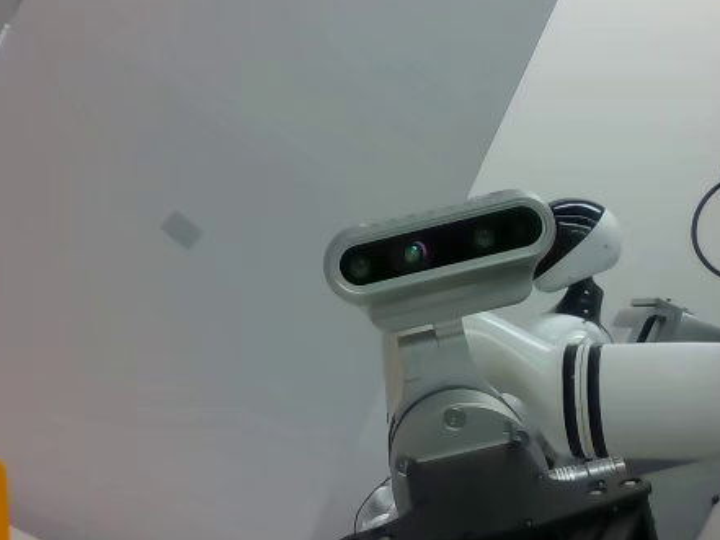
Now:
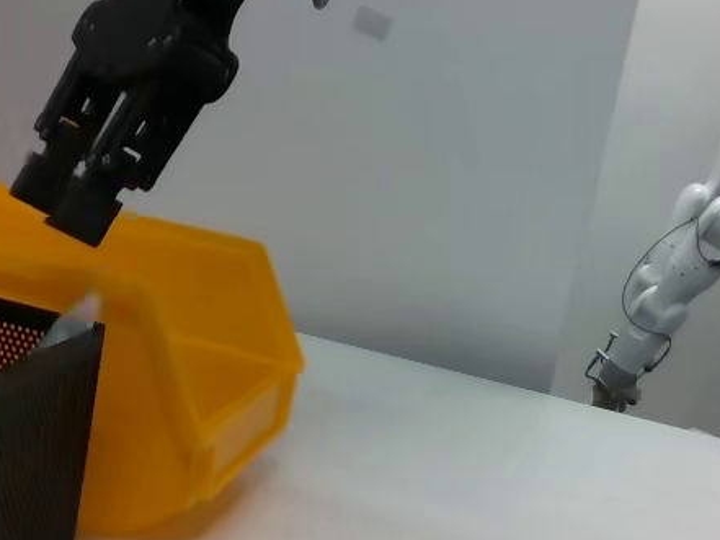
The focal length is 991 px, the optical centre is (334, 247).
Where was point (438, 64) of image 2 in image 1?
[236, 286]
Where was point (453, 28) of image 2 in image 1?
[258, 256]
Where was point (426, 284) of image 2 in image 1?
[169, 504]
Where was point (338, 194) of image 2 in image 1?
[102, 390]
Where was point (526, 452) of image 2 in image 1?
out of view
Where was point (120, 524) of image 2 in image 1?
out of view
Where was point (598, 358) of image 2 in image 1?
out of view
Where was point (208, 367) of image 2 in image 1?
out of view
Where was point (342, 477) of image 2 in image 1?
out of view
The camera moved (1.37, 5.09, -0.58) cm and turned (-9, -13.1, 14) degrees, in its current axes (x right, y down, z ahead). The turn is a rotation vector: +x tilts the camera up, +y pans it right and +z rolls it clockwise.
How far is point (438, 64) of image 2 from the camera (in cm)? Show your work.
Match in image 1: (236, 286)
Lens distortion: small
Corrected for the turn = (236, 286) rotated by (9, 13.1, -14) degrees = (455, 125)
Shift in y = 125 - 64 = 61 px
Pixels from centre = 125 - 247 = -122 px
Depth = (focal length * move down - pixels from centre * move ahead) / shift = (991 * 5.09 - (-122) * (-0.58)) / 61 = (5044.19 - 70.76) / 61 = 4973.43 / 61 = 81.5 cm
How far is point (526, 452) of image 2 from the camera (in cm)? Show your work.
Match in image 1: out of view, so can't triangulate
Estimated depth ~ 64.4 cm
